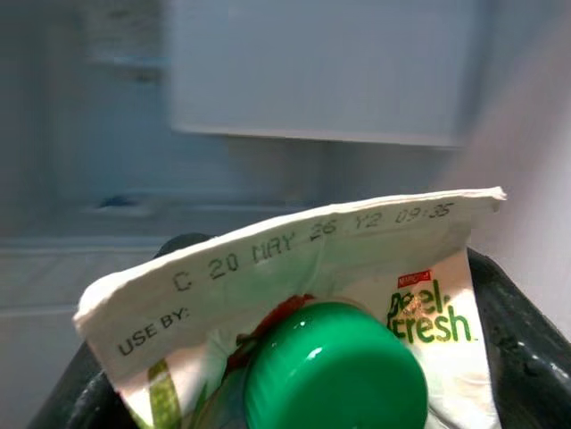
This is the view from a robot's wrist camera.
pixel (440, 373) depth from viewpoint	68 millimetres
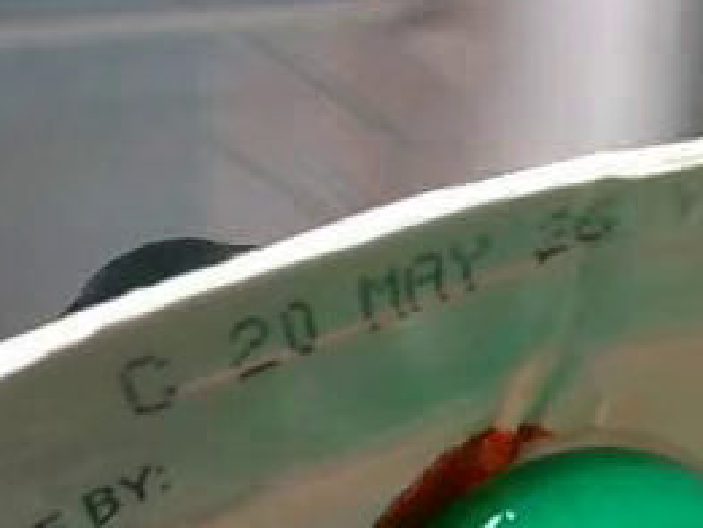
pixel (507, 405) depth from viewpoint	64 millimetres
